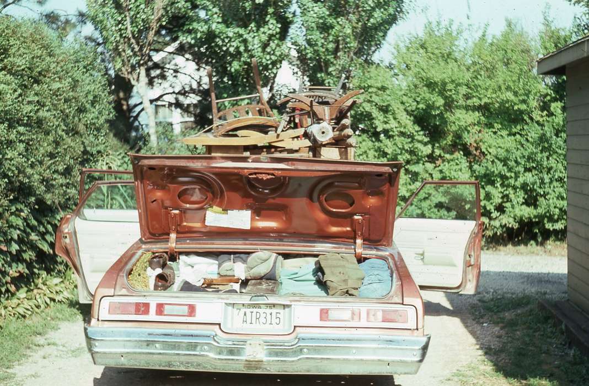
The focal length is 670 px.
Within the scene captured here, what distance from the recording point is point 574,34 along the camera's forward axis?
14922 millimetres

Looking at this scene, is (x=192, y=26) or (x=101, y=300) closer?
(x=101, y=300)

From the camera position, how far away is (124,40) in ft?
44.0

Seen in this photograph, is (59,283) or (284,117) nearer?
(284,117)

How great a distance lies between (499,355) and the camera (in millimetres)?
6152

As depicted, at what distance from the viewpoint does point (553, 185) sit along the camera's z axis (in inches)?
464

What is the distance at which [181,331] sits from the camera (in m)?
4.43

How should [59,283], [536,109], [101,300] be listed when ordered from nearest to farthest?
[101,300]
[59,283]
[536,109]

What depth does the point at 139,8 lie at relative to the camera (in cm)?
1316

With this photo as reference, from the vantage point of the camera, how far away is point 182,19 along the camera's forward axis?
14.2 m

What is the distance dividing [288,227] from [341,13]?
908 cm

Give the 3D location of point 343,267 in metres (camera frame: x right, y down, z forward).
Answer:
(0.38, 0.58, 5.24)

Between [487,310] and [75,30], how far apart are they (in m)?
10.4

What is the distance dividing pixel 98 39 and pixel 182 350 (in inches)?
429

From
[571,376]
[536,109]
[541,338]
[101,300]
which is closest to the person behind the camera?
[101,300]

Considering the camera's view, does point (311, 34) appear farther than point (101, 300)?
Yes

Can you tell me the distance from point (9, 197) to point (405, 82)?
7.95 meters

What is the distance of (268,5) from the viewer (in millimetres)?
13406

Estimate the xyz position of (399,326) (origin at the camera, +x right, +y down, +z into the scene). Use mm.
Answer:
(693, 879, 4445)

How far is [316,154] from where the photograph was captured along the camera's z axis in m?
6.11

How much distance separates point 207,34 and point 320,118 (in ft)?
25.6

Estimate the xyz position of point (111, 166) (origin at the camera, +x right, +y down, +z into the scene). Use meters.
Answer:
(-2.82, -0.41, 10.35)

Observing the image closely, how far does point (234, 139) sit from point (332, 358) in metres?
2.68
